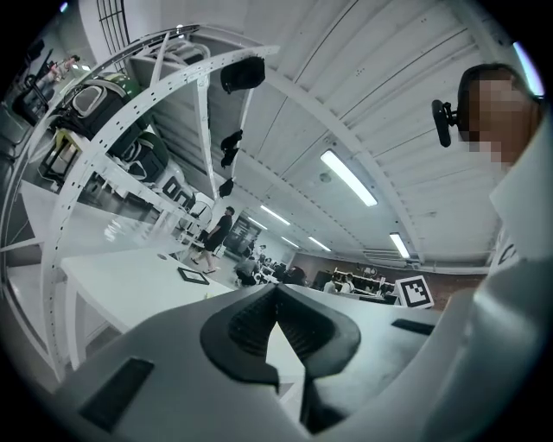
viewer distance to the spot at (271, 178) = 3.138 metres
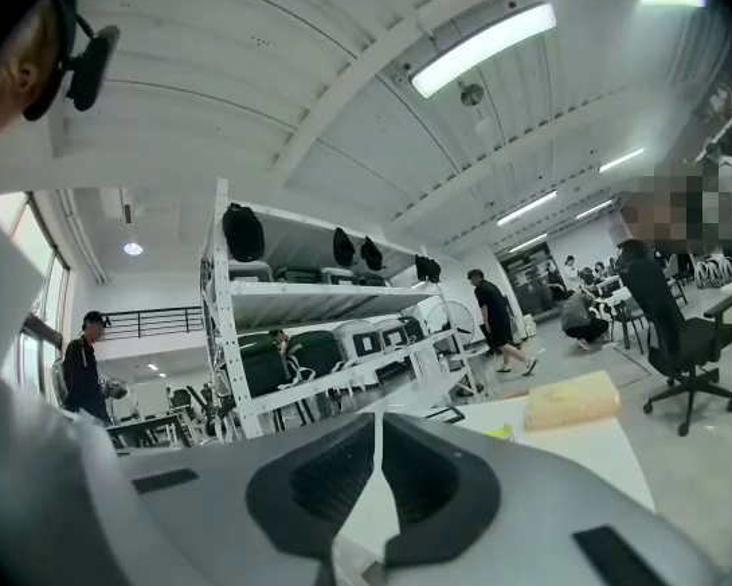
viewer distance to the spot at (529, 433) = 0.318 metres
